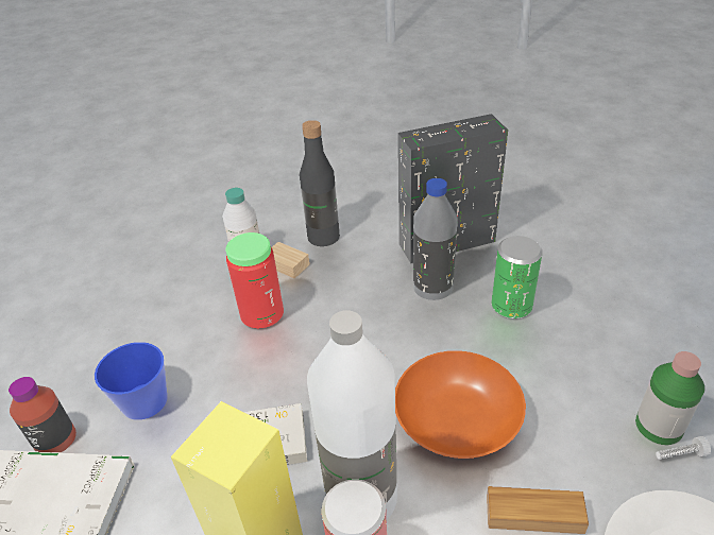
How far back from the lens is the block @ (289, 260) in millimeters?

1105

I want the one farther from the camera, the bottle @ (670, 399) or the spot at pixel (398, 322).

spot at pixel (398, 322)

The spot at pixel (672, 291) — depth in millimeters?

1032

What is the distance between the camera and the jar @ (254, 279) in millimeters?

946

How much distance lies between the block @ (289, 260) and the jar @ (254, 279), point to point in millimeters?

166

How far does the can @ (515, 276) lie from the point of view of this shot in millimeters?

943

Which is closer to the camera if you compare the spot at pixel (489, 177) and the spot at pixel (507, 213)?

spot at pixel (489, 177)

